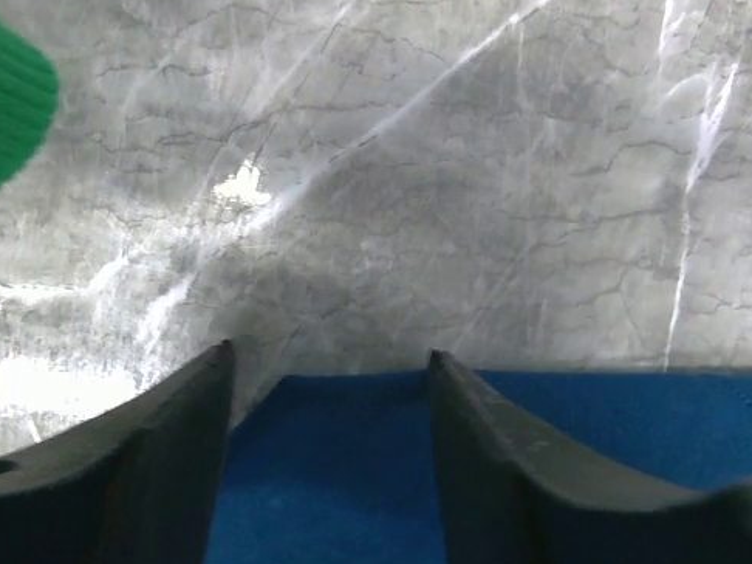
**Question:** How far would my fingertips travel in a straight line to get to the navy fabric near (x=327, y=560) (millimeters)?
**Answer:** 58 millimetres

